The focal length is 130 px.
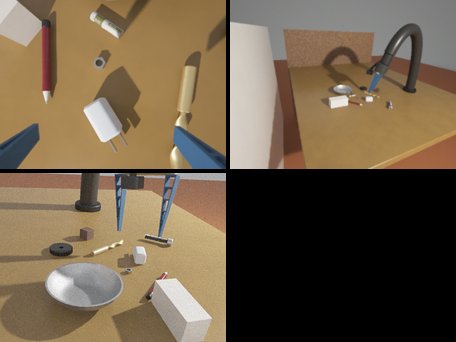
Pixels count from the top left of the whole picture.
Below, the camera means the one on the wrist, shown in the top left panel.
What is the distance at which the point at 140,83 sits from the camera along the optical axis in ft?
0.502

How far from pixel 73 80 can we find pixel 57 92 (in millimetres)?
25

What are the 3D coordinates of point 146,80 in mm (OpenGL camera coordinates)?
(37, 4, -153)

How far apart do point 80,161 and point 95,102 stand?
79 millimetres

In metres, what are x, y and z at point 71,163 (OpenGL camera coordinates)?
(-0.049, -0.093, -0.155)

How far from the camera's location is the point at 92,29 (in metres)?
0.165

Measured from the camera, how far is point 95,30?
16.5 centimetres

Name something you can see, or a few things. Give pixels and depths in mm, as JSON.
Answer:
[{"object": "pen", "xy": [46, 59], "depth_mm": 160}, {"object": "nut", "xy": [97, 60], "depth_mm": 157}, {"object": "plug", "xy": [104, 121], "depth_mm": 128}, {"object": "block", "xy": [8, 18], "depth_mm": 134}, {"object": "battery", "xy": [106, 25], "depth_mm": 153}]

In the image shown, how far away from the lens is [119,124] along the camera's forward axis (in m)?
0.137

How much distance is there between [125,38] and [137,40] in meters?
0.014

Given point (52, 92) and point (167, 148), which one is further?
point (52, 92)

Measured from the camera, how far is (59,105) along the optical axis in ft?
0.534

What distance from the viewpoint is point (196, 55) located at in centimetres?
14.8

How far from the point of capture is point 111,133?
0.127 meters

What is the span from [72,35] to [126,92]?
9.9cm

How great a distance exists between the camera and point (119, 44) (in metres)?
0.160
